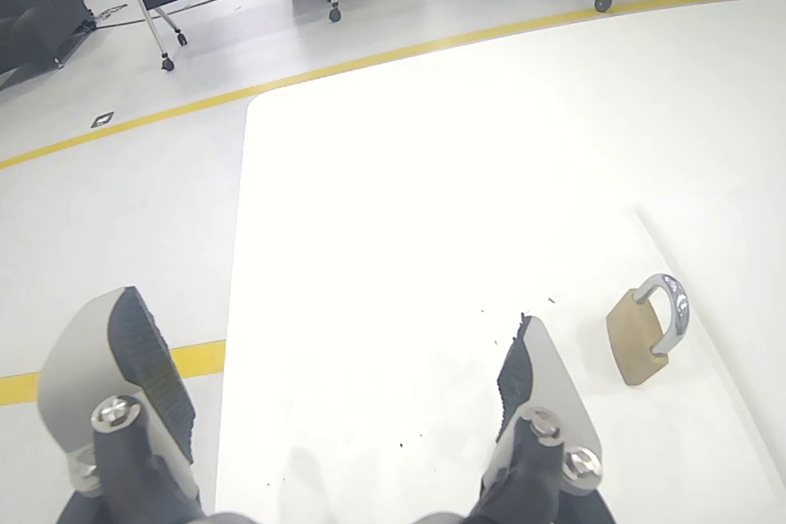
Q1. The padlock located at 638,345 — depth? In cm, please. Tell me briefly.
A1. Its depth is about 20.6 centimeters.

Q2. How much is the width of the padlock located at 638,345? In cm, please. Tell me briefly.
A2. I'd put it at 4.9 centimeters.

